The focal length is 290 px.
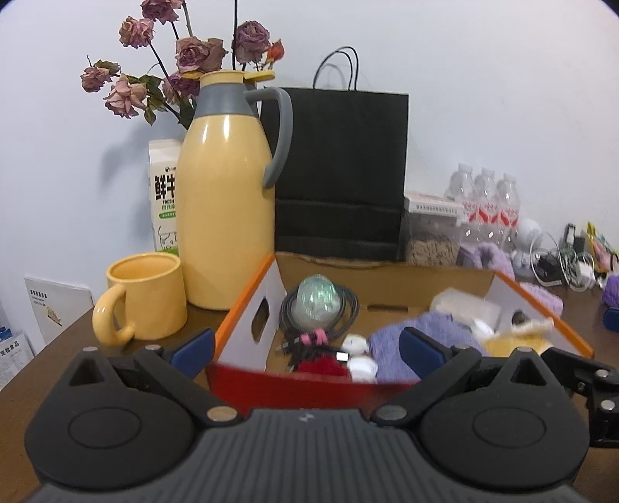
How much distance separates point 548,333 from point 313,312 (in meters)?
0.245

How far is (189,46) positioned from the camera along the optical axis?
0.306 m

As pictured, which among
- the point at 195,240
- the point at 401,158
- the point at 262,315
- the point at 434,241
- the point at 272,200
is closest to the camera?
the point at 262,315

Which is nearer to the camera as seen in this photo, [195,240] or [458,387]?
[458,387]

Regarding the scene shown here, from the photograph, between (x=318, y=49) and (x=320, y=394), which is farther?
(x=318, y=49)

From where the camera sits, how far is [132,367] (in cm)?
8.0

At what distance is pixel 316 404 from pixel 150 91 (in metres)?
0.549

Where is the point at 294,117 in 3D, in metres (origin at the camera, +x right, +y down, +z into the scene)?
(-0.022, -0.239, 0.448)

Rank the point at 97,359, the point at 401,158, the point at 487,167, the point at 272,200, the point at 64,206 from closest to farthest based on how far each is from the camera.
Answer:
the point at 97,359 → the point at 272,200 → the point at 401,158 → the point at 487,167 → the point at 64,206

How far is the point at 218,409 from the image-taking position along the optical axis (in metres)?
0.061

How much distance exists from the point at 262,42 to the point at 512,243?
2.170 ft

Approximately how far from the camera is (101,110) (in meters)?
0.531

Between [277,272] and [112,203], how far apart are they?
0.539 meters

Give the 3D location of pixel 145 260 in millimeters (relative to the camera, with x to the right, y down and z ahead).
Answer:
(-211, 2, 333)

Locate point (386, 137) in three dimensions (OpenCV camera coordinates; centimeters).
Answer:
(12.9, -19.9, 43.5)

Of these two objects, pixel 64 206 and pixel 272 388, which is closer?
pixel 272 388

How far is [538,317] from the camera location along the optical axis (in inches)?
9.72

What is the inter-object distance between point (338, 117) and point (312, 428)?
475 millimetres

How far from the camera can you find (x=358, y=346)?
0.954 ft

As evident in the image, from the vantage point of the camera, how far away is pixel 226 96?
0.308m

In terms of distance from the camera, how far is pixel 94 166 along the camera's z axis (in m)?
0.577

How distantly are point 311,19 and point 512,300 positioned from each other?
25.04 inches

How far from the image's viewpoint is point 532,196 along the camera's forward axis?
54.9cm
